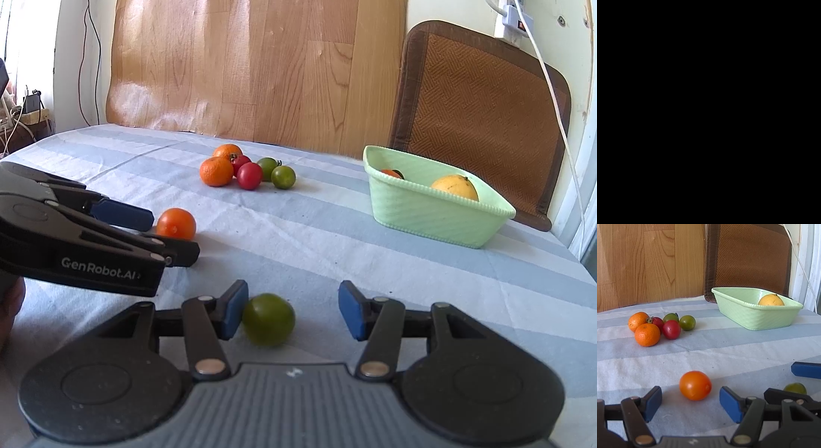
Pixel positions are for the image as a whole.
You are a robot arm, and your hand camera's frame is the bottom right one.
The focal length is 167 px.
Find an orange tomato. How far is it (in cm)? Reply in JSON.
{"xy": [695, 385], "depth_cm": 14.8}
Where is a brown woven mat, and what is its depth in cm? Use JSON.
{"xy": [747, 256], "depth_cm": 46.9}
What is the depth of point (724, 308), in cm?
34.9
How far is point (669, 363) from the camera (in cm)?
21.1
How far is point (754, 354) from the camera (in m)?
0.23
